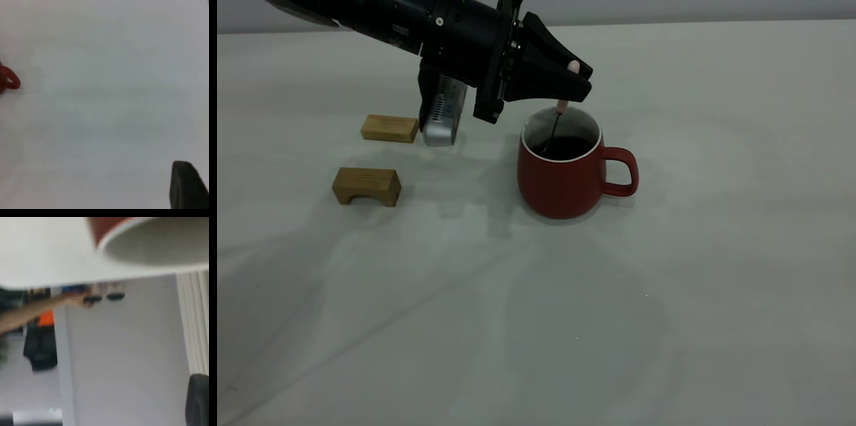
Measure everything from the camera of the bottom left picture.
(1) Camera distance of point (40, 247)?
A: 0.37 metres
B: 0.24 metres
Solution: A: 0.37 metres
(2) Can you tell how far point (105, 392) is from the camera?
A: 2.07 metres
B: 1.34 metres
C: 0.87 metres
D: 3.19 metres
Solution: B: 1.34 metres
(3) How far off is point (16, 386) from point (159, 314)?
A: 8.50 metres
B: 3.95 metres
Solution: B: 3.95 metres
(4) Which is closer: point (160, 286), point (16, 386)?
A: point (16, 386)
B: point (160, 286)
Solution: B: point (160, 286)
